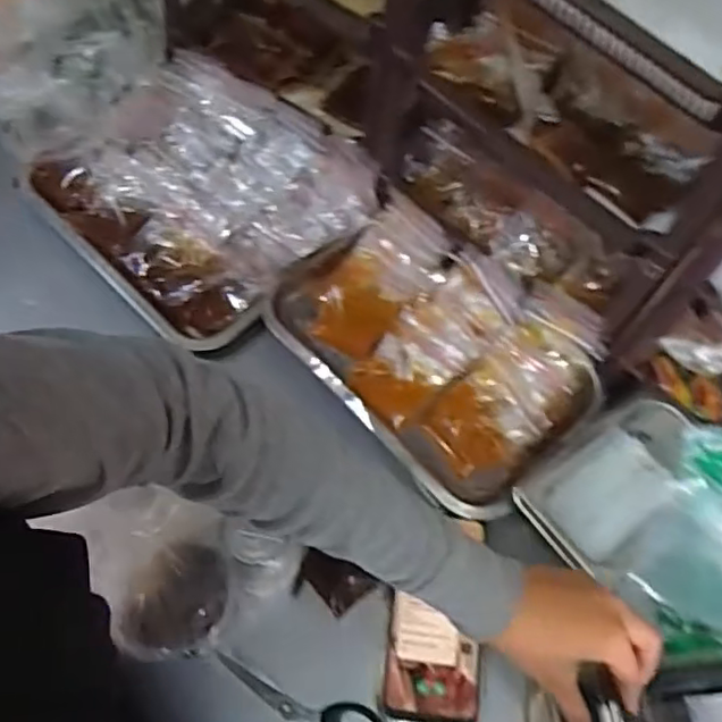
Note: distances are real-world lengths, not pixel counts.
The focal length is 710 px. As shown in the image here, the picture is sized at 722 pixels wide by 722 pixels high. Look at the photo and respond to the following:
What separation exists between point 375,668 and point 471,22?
0.524 metres

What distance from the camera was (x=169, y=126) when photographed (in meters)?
0.714

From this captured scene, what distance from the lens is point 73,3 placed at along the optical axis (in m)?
0.699

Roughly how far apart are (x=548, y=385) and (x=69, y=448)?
419 mm

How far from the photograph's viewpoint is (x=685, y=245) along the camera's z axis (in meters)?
0.491

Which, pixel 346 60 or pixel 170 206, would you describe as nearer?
pixel 170 206

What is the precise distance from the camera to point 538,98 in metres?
0.598

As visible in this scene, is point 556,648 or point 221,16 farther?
point 221,16

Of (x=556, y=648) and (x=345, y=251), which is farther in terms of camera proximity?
(x=345, y=251)

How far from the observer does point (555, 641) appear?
430 mm

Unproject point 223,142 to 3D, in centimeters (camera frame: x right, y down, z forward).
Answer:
(-14.2, -22.5, 72.9)

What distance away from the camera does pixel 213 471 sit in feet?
1.351

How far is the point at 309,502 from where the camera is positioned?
41.6 cm

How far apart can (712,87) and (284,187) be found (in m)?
0.408

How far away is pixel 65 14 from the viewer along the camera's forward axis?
0.706 meters

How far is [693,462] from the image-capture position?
1.843ft

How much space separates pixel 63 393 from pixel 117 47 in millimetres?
548

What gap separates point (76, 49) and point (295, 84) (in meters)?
0.230

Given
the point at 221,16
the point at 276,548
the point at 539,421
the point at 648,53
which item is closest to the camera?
the point at 648,53

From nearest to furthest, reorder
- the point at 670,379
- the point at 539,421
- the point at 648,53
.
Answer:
the point at 648,53
the point at 539,421
the point at 670,379

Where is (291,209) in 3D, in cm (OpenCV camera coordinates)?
(-6.8, -14.8, 69.3)

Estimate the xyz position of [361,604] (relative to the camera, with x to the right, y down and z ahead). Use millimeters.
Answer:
(0, 195, 567)

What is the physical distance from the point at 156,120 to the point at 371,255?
26.0cm
